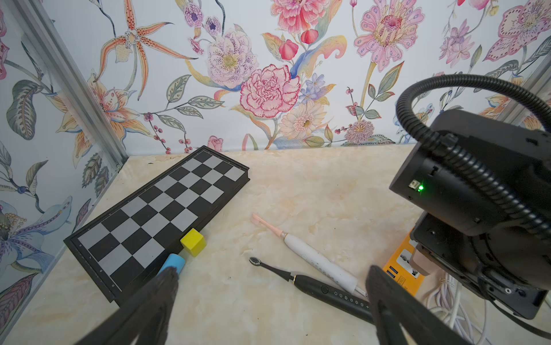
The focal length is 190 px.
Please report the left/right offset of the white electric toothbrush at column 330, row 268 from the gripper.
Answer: Estimate: 3.8 in to the right.
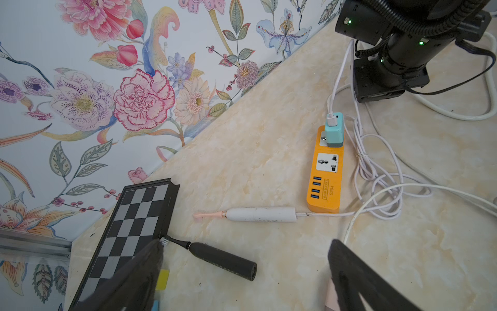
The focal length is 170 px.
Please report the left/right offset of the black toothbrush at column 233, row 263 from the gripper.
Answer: Estimate: 0.8 in to the left.
